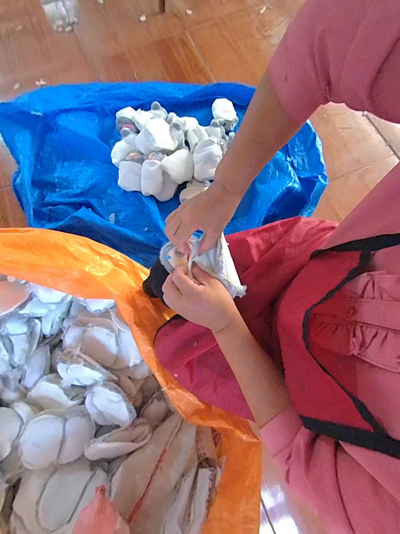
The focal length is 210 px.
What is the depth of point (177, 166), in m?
0.86
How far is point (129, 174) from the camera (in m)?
0.89
